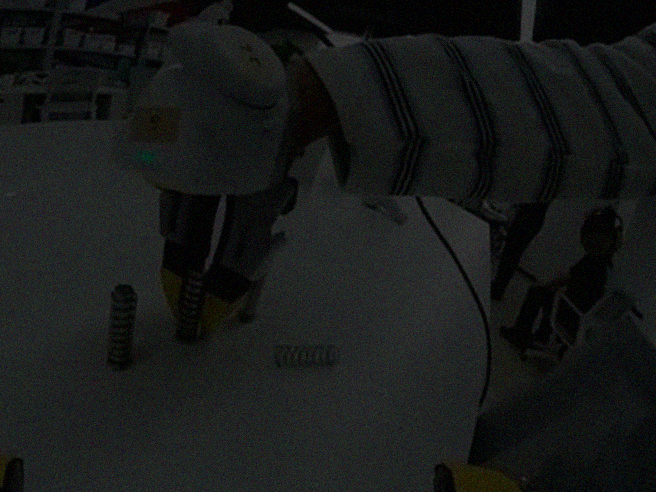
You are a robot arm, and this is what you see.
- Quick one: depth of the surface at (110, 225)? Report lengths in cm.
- 35.7 cm
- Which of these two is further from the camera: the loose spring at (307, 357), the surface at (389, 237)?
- the surface at (389, 237)
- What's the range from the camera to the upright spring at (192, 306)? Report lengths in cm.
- 23.4 cm
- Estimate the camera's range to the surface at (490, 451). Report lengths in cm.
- 26.7 cm
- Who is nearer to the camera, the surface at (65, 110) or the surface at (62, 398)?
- the surface at (62, 398)
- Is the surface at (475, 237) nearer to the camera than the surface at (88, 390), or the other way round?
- the surface at (88, 390)
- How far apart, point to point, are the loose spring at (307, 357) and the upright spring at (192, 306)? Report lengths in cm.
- 9.7 cm
